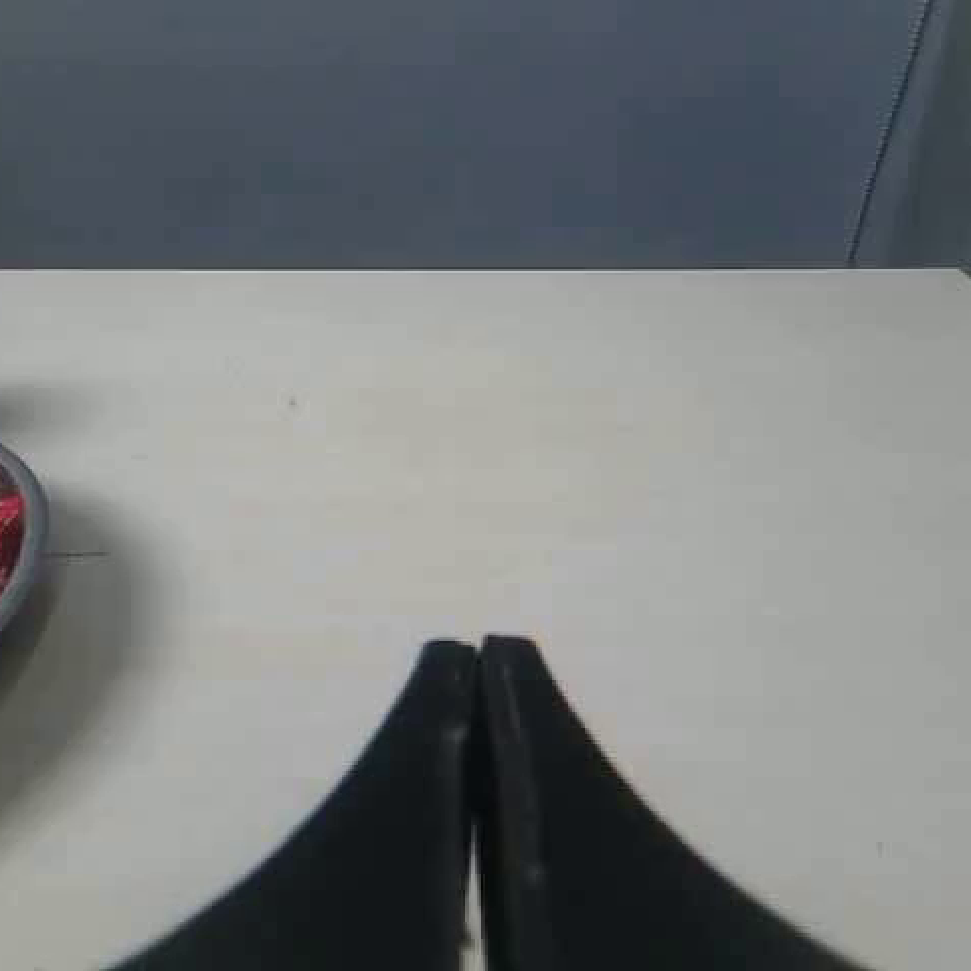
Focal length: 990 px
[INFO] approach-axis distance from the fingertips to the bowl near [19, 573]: 22cm
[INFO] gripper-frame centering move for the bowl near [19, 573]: 16cm to the left and 10cm down
